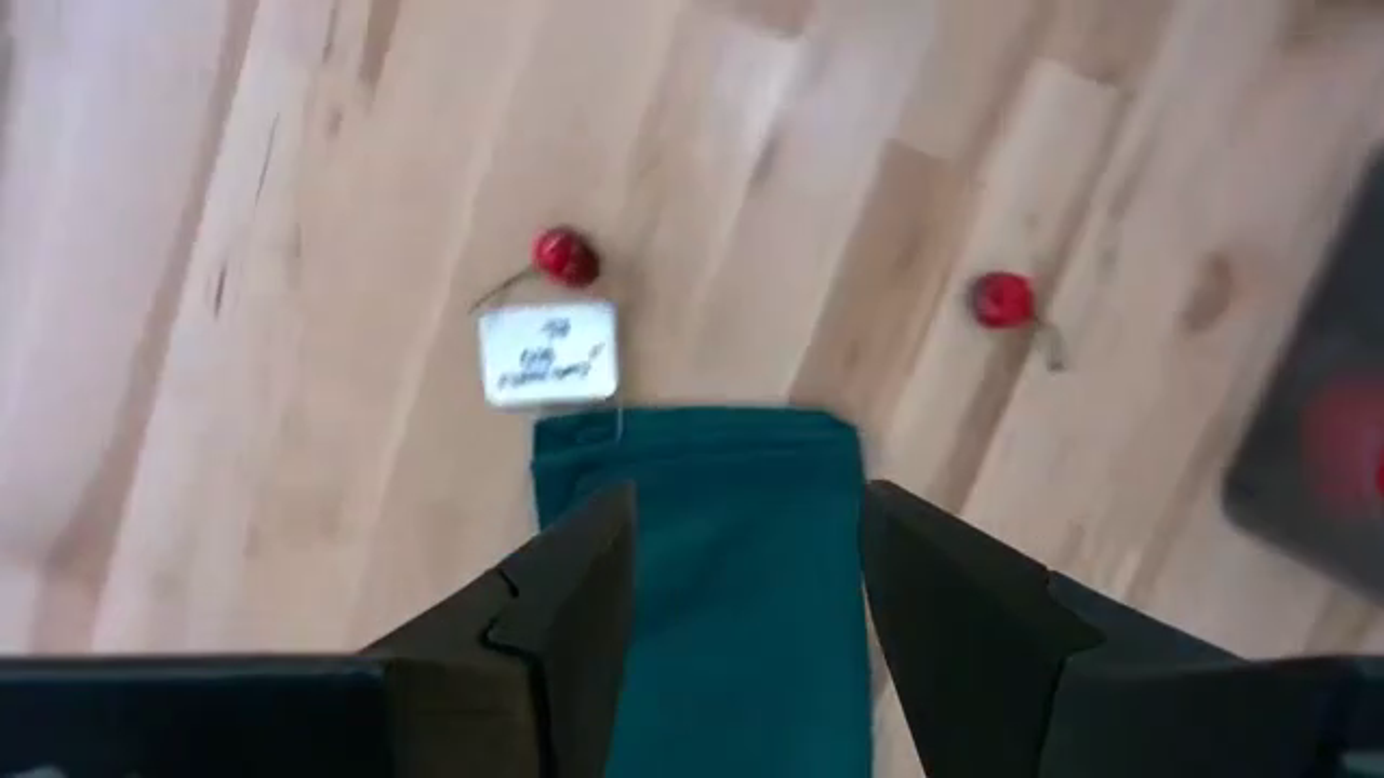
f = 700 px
The span of the white tag from edge to edge is 2.0 inches.
The camera is separated from the white tag by 10.4 inches.
